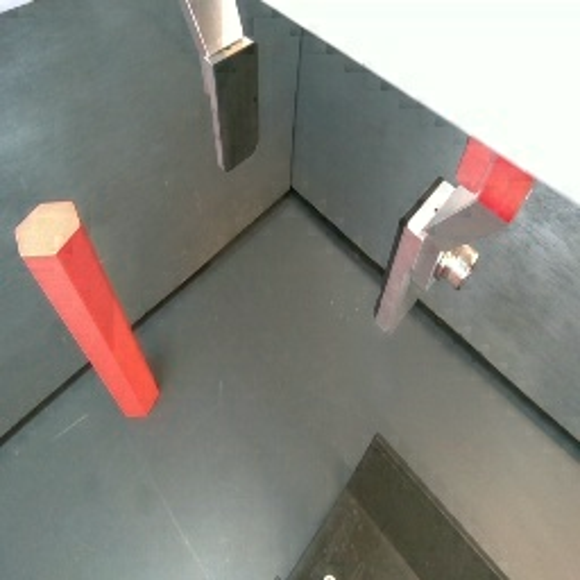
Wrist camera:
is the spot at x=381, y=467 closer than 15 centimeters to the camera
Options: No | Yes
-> No
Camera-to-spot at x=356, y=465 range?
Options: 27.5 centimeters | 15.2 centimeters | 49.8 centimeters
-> 27.5 centimeters
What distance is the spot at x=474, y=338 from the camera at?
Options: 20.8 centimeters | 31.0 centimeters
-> 31.0 centimeters
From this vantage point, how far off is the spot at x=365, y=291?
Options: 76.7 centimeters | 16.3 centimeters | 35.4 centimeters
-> 35.4 centimeters
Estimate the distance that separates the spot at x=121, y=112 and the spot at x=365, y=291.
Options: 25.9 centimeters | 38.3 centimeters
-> 25.9 centimeters
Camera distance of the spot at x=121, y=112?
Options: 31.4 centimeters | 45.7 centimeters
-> 31.4 centimeters
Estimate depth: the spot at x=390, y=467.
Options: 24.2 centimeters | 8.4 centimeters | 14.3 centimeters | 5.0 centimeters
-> 24.2 centimeters
